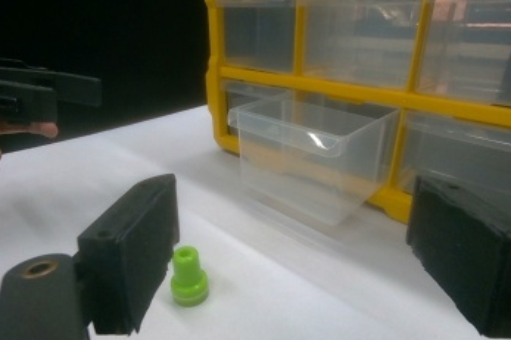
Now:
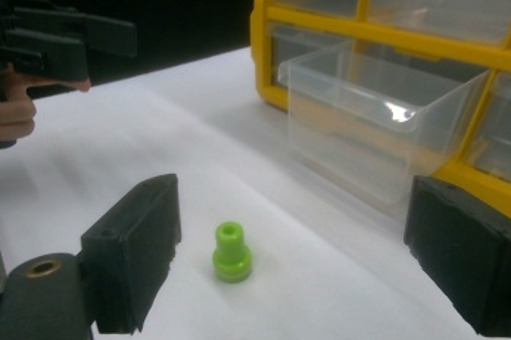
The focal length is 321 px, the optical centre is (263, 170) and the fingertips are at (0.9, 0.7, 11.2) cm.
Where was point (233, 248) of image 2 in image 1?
[189, 270]
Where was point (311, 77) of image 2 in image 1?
[256, 119]
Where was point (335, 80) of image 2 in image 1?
[277, 120]
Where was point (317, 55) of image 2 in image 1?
[262, 102]
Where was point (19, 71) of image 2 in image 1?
out of view
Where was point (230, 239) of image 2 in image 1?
[186, 260]
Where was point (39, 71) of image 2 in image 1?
[13, 113]
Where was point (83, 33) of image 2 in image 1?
[52, 86]
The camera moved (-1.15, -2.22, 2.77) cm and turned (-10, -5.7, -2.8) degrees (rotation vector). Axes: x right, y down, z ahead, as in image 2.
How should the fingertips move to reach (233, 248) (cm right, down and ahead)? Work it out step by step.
Match in image 1: (189, 270)
Lens distortion: small
Without the rotation = (189, 270) rotated by (10, 5.7, 2.8) degrees = (221, 207)
Parallax in y = 207 - 248 = -41 px
Pixels from centre = 207 - 170 = 37 px
Depth = (focal length * move down - pixels from centre * move ahead) / parallax = (321 * (-2.22) - 37 * 2.77) / (-41) = (-712.62 - 102.49) / (-41) = -815.11 / (-41) = 19.9 cm
Right of the camera = (x - centre x) * depth / focal length = (233 - 263) * 19.9 / 321 = -1.9 cm
Down from the camera = (y - centre y) * depth / focal length = (248 - 170) * 19.9 / 321 = 4.8 cm
Offset = (right, down, depth) - fingertips = (-1.9, 4.8, 19.9) - (0.9, 0.7, 11.2) = (-2.8, 4.1, 8.7) cm
Between the fingers? no
